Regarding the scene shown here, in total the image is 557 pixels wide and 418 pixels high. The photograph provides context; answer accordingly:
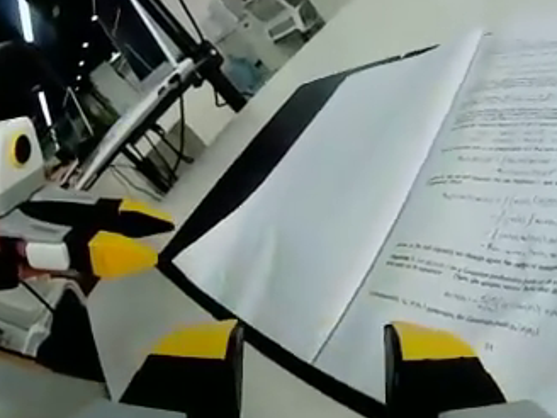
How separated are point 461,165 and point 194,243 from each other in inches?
10.20

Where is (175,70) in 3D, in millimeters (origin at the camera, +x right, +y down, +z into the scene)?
(-157, -203, 494)

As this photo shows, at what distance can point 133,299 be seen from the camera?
0.372 metres

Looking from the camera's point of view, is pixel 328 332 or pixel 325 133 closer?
pixel 328 332

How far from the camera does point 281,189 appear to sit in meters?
0.312

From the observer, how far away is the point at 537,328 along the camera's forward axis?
0.099 metres

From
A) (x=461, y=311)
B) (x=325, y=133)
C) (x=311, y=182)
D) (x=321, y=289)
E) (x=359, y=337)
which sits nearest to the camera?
(x=461, y=311)

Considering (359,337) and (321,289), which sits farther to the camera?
(321,289)

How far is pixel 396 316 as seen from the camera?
149mm

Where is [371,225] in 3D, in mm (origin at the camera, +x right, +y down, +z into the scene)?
(53, 10, 202)

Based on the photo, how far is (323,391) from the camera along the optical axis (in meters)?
0.157

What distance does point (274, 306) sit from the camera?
211mm

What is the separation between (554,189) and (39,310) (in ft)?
4.935

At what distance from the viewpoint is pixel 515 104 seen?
0.584 feet

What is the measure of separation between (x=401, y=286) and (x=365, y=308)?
2.0cm

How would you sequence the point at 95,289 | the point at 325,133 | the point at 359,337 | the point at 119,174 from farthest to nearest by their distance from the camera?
1. the point at 119,174
2. the point at 95,289
3. the point at 325,133
4. the point at 359,337

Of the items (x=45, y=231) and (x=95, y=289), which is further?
(x=95, y=289)

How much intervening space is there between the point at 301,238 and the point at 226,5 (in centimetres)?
380.6

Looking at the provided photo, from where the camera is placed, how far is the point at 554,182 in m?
0.130

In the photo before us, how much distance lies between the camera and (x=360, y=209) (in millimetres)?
218

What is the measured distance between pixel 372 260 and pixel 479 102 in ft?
0.422

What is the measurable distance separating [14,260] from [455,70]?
38.5cm

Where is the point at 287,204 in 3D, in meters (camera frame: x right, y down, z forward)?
(0.007, -0.003, 0.286)
